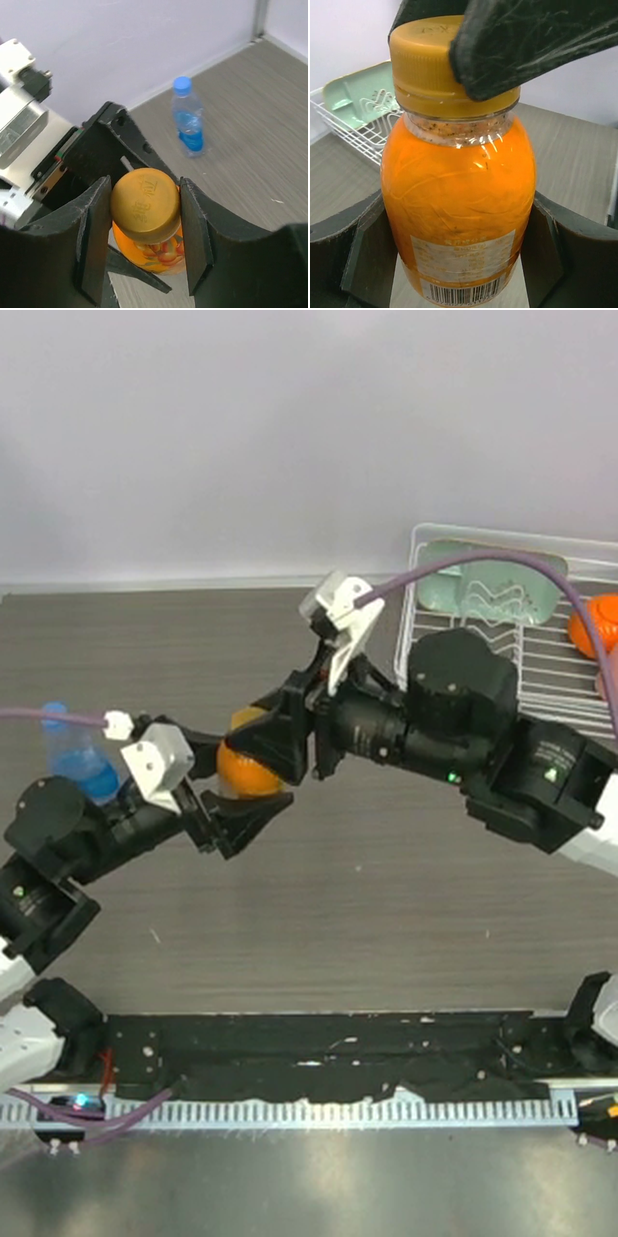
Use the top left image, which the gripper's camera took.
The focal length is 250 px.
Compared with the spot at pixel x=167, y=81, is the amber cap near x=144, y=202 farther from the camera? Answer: No.
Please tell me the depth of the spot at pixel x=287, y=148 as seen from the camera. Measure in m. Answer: In this image, the depth of the spot at pixel x=287, y=148 is roughly 0.567 metres.
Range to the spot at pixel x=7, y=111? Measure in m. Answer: From where the picture was taken, the spot at pixel x=7, y=111 is about 0.129 metres away.
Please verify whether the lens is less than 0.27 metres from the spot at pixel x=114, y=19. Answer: No.
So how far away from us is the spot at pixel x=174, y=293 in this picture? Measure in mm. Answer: Looking through the camera, the spot at pixel x=174, y=293 is about 464 millimetres away.
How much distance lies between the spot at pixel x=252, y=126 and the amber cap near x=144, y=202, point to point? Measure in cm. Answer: The straight-line distance between the spot at pixel x=252, y=126 and the amber cap near x=144, y=202 is 55.1 centimetres.
